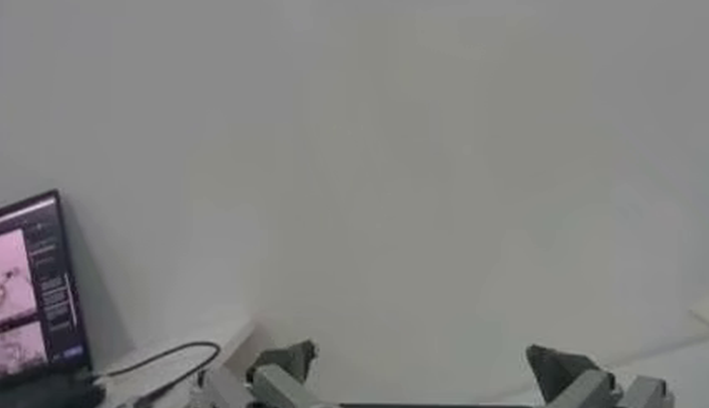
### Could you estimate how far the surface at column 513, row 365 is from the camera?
Approximately 70.2 cm.

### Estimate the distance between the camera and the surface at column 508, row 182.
67.3 cm or so.

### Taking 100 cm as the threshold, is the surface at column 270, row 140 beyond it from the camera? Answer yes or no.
no

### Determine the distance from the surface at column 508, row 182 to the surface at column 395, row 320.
Somewhere around 23.5 cm.

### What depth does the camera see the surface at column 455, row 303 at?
Around 70.8 cm.

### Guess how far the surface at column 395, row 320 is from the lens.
It's about 72.8 cm away.

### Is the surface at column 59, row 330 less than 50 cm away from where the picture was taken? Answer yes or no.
no

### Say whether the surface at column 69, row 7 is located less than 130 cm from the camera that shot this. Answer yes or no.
yes

